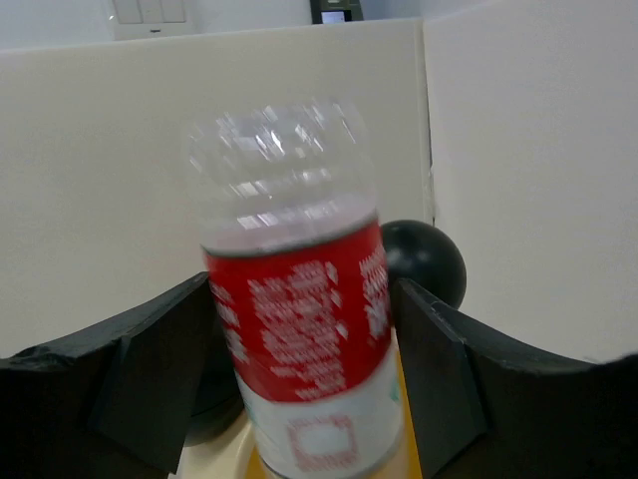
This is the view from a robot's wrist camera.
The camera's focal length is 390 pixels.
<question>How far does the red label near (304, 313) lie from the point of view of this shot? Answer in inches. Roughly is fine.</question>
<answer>5 in</answer>
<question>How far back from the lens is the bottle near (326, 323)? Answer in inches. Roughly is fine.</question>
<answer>5 in</answer>
